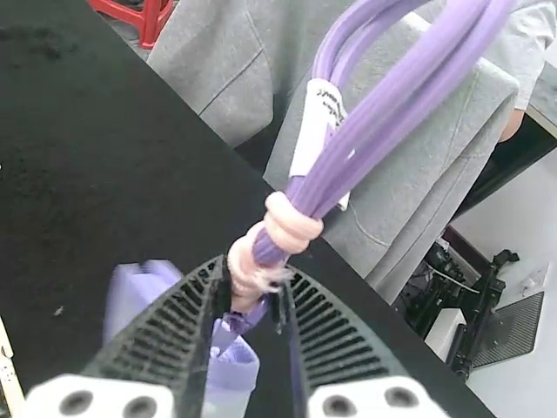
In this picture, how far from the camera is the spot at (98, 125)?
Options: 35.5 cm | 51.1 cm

51.1 cm

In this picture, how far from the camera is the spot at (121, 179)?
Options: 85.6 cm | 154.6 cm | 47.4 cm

47.4 cm

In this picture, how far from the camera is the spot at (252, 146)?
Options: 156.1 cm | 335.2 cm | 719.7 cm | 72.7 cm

72.7 cm

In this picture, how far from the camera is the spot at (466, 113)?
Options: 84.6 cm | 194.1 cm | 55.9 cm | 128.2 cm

55.9 cm

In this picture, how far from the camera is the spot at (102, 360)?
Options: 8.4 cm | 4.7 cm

8.4 cm

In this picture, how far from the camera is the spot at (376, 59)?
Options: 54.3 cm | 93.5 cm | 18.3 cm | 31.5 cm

54.3 cm

